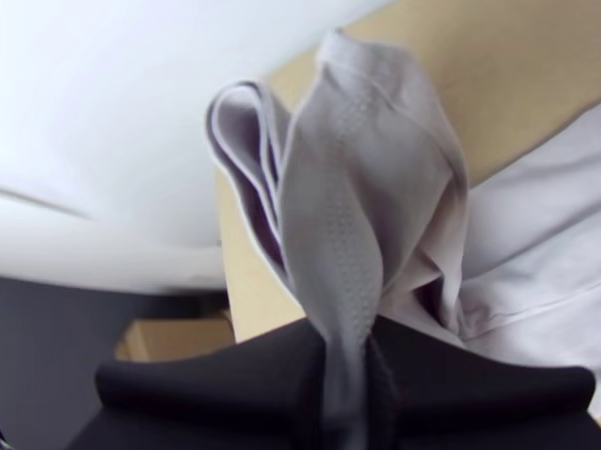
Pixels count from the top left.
[request] Given 0.1 metres, is the point at <555, 321> nearer the camera than that?
[reply] No.
[request] Is it the point at <125, 321> or the point at <511, 285> that's farther from the camera?
[reply] The point at <125, 321>.
[request] Which object has the greater depth, the point at <533, 211> or the point at <74, 201>?
[reply] The point at <74, 201>.
[request] How far does the point at <476, 86> lie from the point of view of this shot?
[reply] 0.250 metres.
[request] Determine the distance from the point at <164, 277> to the point at <125, 321>.
[reply] 0.280 metres.
[request] The point at <164, 277> — depth?
[reply] 1.136 metres.
[request] In the actual world, the point at <533, 211> is how far from the point at <476, 86>?
[reply] 0.120 metres.
